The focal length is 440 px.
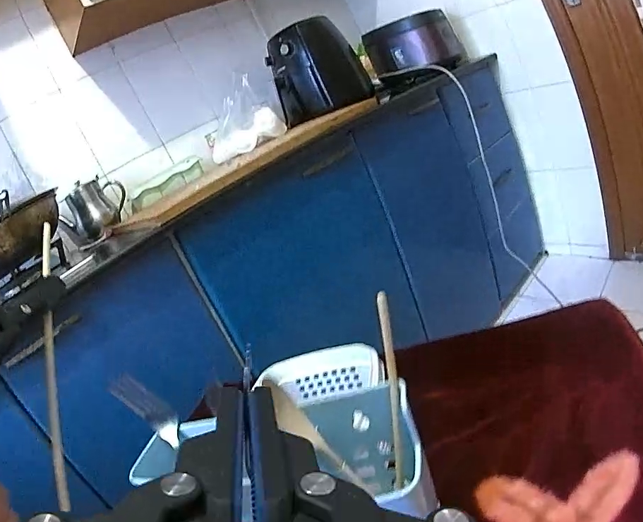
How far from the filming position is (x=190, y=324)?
0.741 m

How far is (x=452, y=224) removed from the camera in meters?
1.181

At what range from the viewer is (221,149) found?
1.103 meters

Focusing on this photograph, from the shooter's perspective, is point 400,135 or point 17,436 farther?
point 400,135

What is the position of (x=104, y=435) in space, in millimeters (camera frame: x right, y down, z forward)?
(-372, 308, 645)

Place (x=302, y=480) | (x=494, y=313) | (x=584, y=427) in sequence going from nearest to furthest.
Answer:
(x=302, y=480) → (x=584, y=427) → (x=494, y=313)

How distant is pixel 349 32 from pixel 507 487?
5.629ft

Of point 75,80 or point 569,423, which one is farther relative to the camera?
point 75,80

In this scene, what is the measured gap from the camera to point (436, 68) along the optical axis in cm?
115.7

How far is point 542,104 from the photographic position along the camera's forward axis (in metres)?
1.290

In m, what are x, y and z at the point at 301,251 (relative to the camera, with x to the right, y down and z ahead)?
(-0.040, -0.019, 0.878)

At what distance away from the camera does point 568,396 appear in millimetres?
339

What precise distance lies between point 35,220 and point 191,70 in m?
0.759

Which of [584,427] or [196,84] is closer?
[584,427]

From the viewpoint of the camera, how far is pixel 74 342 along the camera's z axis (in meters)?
0.616

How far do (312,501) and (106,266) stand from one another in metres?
0.657

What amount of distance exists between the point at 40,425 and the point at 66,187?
0.704m

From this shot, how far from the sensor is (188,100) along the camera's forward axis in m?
1.232

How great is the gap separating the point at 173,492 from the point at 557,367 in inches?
16.22

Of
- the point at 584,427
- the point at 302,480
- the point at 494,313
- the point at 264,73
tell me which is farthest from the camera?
the point at 494,313

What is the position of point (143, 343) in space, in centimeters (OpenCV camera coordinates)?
(-30.3, 14.2, 68.9)

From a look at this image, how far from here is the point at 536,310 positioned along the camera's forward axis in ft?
4.354

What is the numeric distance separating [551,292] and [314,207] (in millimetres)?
985
